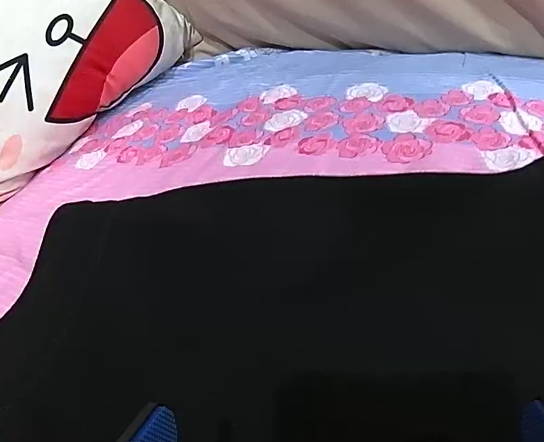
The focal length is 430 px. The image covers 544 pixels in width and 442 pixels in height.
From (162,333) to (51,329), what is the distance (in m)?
0.080

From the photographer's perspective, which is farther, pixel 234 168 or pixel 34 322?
pixel 234 168

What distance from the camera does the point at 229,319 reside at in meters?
0.190

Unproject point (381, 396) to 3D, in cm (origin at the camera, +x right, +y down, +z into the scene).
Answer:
(3.9, 6.5, 14.5)

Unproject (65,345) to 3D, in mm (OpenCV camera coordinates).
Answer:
(-115, 63, 208)

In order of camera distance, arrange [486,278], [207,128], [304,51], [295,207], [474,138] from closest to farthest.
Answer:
[486,278] → [295,207] → [474,138] → [207,128] → [304,51]

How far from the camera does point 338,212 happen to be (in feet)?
0.695

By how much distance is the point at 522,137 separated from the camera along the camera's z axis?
0.267 meters

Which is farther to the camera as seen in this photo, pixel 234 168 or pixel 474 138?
pixel 234 168

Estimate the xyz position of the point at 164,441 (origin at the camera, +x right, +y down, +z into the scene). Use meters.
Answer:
(-0.032, 0.059, 0.105)

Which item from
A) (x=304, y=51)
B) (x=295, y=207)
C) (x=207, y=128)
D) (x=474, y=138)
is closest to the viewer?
(x=295, y=207)

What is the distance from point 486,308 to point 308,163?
17.8cm

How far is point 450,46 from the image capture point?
15.45 inches

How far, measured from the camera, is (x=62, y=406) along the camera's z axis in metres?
0.180

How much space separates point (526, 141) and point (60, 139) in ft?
1.580

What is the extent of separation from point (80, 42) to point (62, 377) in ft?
1.282

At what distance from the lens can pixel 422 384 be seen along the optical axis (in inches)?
5.61

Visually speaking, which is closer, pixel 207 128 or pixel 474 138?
pixel 474 138

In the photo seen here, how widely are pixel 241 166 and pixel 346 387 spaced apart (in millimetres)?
208

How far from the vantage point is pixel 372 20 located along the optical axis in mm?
408

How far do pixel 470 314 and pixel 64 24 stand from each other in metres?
0.495

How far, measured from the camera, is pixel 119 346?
0.646 feet

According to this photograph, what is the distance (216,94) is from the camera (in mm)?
459
